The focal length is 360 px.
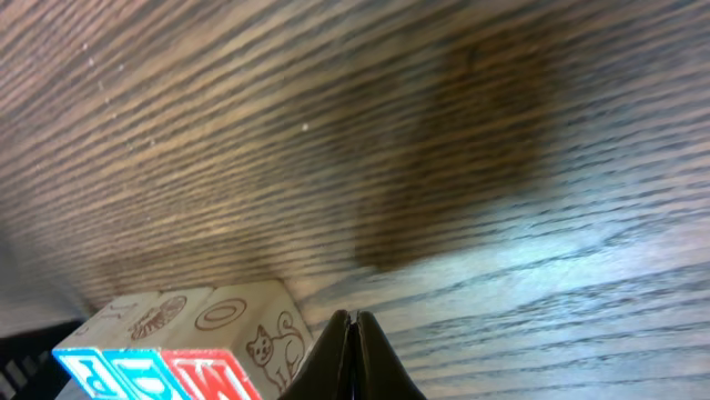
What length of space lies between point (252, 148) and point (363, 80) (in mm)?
38

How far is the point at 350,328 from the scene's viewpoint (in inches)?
3.37

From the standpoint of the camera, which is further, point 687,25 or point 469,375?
point 469,375

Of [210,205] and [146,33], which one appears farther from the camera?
[210,205]

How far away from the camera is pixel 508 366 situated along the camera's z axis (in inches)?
4.29

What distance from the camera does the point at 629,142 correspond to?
0.238 feet

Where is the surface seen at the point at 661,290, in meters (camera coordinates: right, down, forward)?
(0.073, 0.022, 0.084)

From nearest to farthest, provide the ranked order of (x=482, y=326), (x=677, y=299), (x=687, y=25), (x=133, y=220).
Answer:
(x=687, y=25) → (x=677, y=299) → (x=482, y=326) → (x=133, y=220)

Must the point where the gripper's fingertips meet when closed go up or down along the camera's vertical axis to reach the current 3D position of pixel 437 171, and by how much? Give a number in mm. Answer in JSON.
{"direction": "up", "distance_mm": 41}

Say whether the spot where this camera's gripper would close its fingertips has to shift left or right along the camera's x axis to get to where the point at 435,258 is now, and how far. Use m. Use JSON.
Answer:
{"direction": "right", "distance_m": 0.023}

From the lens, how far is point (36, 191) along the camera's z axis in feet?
0.467

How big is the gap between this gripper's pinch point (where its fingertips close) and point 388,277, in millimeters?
20

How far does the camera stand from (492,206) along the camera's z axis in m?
0.088

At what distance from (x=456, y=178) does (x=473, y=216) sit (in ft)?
0.036

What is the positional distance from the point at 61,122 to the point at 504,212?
0.142 m

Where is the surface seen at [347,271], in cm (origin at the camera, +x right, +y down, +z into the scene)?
(-0.1, 2.3, 11.1)

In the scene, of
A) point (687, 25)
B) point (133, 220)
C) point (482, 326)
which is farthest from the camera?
point (133, 220)

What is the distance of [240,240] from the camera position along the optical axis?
0.392 feet

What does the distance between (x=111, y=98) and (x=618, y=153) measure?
0.135m

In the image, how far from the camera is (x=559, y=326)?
9.7 cm

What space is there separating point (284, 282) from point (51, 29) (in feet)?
0.336

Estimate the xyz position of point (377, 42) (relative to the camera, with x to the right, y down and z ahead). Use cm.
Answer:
(0.6, -3.4, 7.9)

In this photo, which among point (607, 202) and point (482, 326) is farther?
point (482, 326)

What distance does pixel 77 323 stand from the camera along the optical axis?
17.7 cm

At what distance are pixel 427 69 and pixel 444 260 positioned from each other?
5.0cm

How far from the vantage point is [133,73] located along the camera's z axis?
0.335 ft

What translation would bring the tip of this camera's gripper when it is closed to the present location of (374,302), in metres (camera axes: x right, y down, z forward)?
(0.007, -0.002, 0.019)
